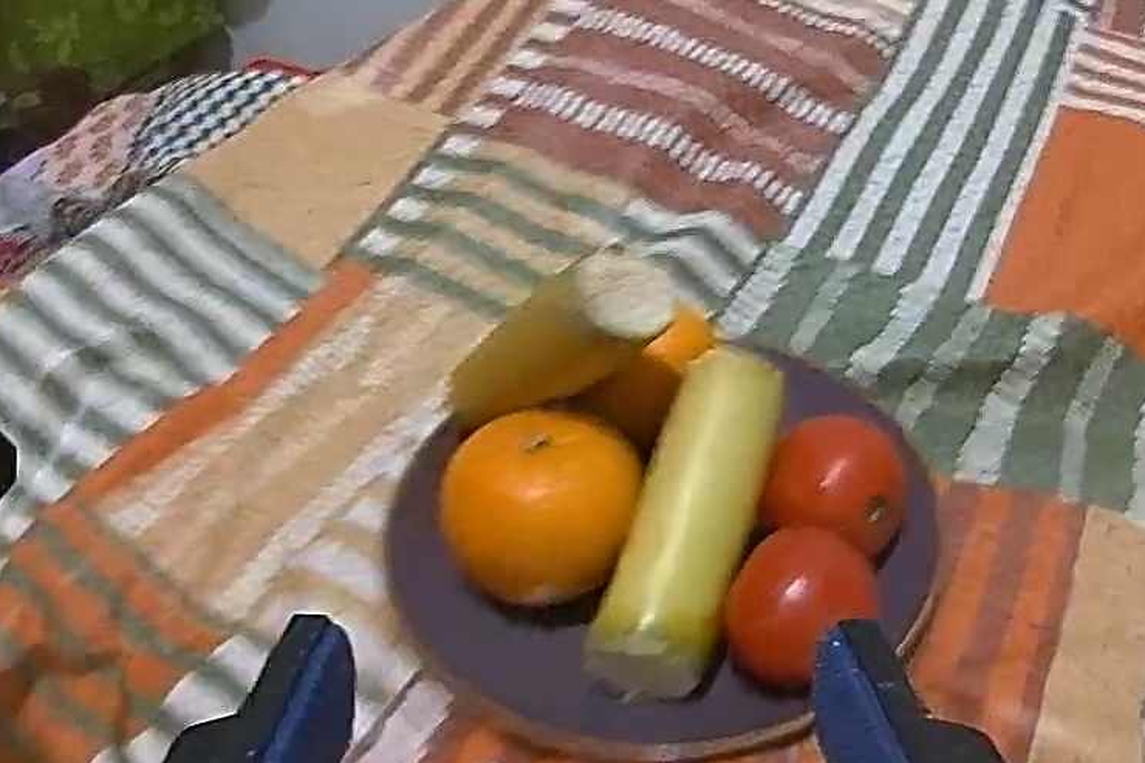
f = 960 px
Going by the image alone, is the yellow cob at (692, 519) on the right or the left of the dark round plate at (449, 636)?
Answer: Right.
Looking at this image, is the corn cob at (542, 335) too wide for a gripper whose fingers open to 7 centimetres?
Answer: No.
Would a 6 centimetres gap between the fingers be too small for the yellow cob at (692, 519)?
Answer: No.
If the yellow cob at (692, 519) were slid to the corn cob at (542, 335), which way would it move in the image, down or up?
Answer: Up.
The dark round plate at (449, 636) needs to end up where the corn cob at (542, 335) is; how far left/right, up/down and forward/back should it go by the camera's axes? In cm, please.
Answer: 3.0 centimetres right, 9.7 centimetres up and 0.2 centimetres back.
